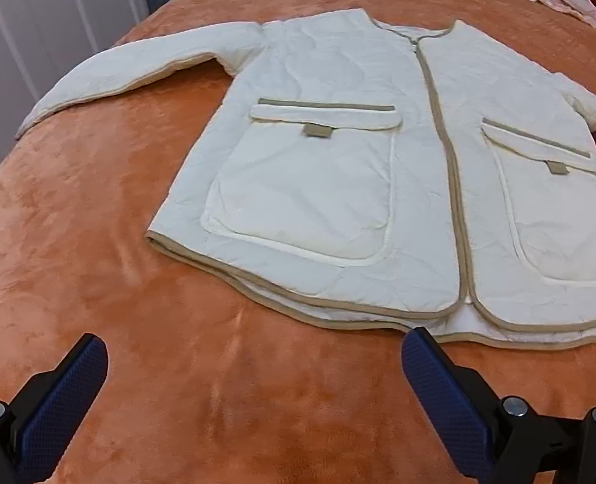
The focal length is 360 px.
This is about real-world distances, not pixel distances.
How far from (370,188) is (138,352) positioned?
0.757 feet

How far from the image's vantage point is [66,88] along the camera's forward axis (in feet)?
1.457

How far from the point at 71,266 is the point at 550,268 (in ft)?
1.379

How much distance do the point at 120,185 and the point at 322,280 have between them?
0.227m

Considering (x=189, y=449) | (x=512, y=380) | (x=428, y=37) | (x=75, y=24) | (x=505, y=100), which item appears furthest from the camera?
(x=75, y=24)

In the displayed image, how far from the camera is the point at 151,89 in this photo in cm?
44.3

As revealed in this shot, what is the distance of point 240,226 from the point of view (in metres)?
0.289

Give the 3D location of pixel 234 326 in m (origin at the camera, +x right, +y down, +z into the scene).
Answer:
(-0.045, 0.062, 0.257)

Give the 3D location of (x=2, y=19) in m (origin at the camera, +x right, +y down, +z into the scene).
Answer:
(-0.888, -0.697, 0.669)

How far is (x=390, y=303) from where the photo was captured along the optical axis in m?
0.248

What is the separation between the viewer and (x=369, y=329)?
256mm

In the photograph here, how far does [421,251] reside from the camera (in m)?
0.274

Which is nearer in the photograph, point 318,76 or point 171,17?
point 318,76

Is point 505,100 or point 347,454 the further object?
point 505,100

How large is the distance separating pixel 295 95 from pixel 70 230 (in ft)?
0.944

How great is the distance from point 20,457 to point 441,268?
0.900 feet

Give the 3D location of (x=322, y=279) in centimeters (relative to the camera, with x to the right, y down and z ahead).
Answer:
(1.8, 2.7, 26.1)

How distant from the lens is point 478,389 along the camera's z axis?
78 mm

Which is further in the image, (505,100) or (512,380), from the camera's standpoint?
(505,100)

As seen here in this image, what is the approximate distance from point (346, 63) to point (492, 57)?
0.863 feet

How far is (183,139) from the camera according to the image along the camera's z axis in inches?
14.72

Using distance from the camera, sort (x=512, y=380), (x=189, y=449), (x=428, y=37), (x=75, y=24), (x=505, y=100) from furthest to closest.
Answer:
1. (x=75, y=24)
2. (x=428, y=37)
3. (x=505, y=100)
4. (x=512, y=380)
5. (x=189, y=449)

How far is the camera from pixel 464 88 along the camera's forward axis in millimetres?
421
